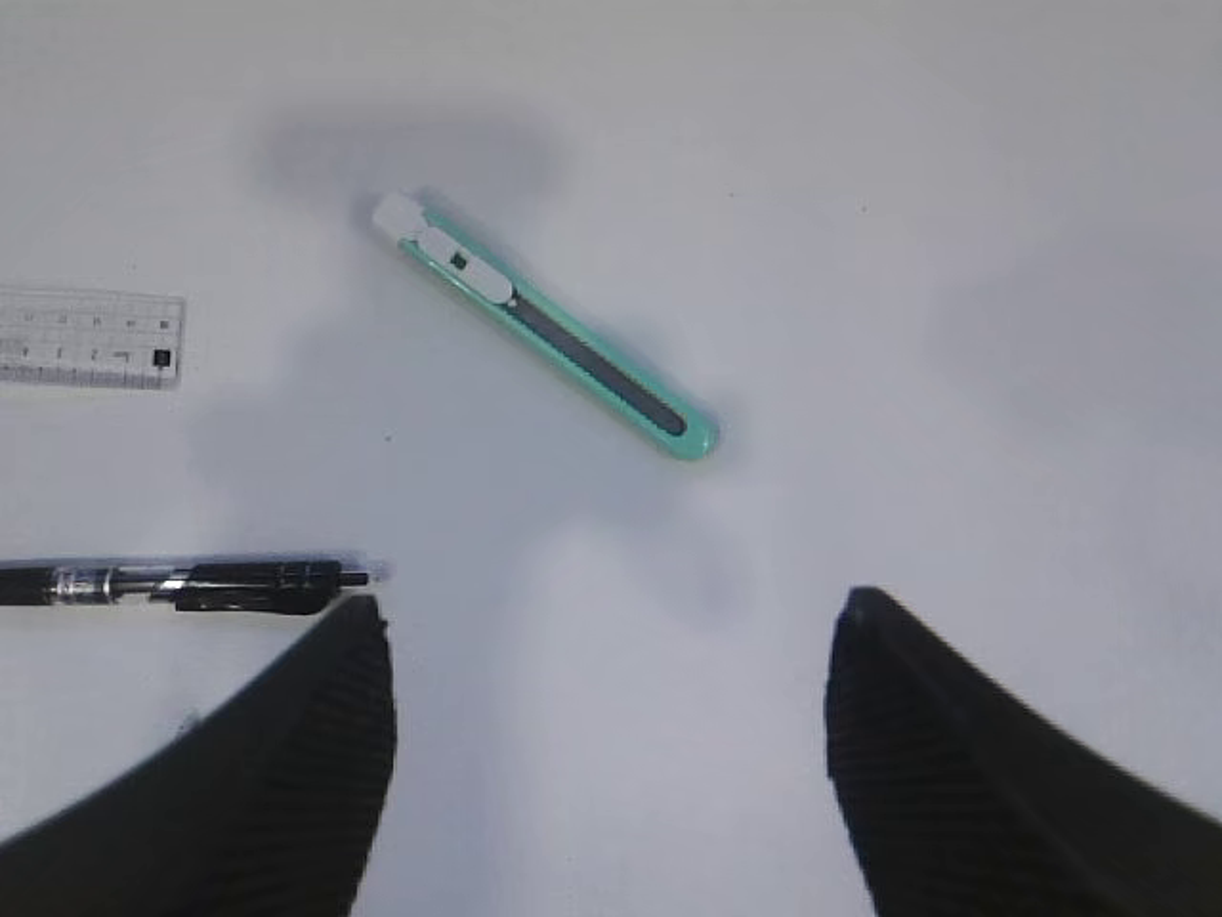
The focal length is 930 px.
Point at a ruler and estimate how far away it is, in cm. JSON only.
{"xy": [90, 339], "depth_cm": 29.8}
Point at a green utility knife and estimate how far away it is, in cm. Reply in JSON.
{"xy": [596, 363], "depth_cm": 29.2}
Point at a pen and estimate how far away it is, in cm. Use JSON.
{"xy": [277, 587], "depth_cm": 28.0}
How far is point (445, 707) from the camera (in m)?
0.286
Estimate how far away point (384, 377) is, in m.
0.299
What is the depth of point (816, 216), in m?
0.307
